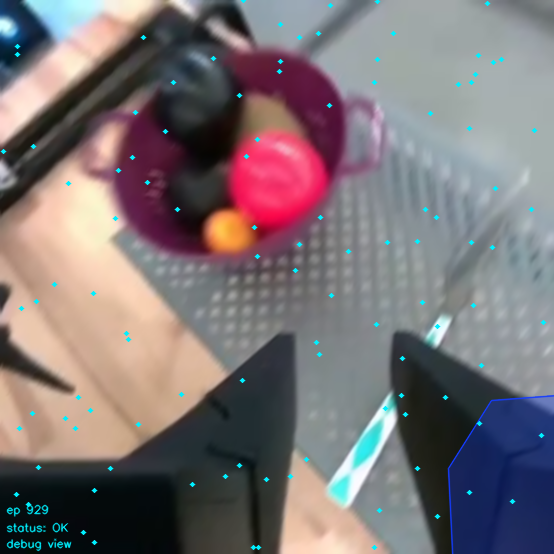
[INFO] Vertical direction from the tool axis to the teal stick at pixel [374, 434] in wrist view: down
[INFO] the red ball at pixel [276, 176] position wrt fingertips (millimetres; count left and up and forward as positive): 27, 11, 180
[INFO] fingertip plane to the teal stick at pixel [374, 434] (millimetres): 142
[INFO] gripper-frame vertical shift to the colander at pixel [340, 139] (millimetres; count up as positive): 28
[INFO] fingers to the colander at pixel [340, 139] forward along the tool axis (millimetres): 209
